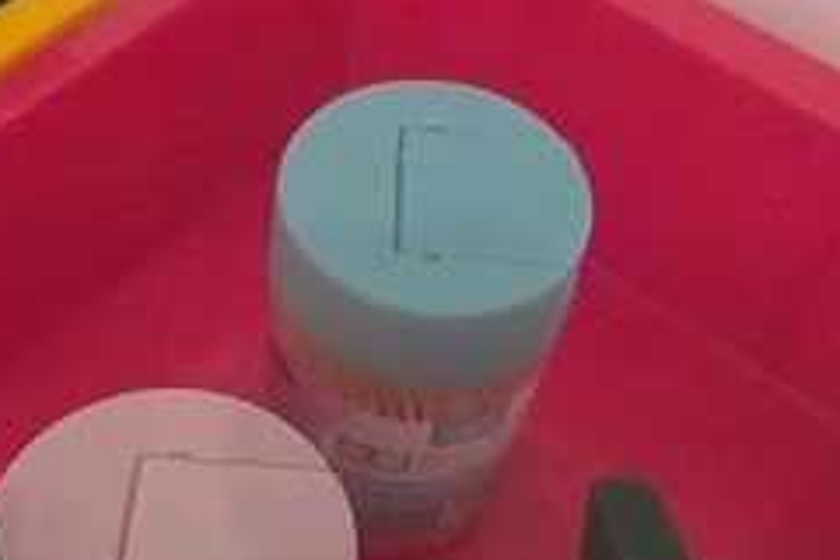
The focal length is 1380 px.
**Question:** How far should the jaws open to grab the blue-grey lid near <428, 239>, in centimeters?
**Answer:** Best guess: 4.3 centimeters.

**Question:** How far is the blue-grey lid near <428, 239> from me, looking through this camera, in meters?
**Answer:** About 0.193 meters from the camera.

